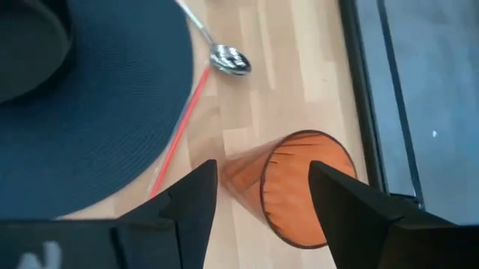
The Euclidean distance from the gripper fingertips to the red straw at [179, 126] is 22.2cm.
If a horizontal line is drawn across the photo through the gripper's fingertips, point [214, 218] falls below it.
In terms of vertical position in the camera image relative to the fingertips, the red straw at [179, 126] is further up.
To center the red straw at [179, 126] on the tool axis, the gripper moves 8.7cm left and 4.8cm down.
